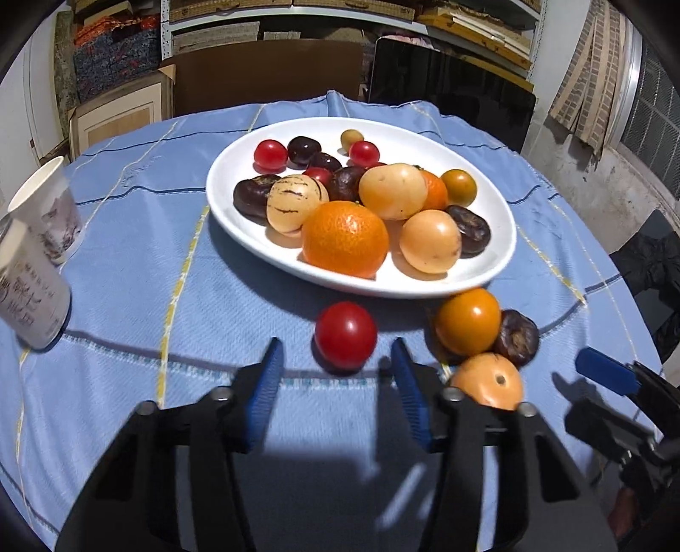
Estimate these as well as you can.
The dark panel has a depth from the camera of 1676 mm.
Out of the dark fruit @ (517, 338) and the pale orange fruit @ (489, 380), closest to the camera is the pale orange fruit.
In reality, the red tomato is 30 mm wide.
Seen from the camera, the red tomato lies at a depth of 113 mm.
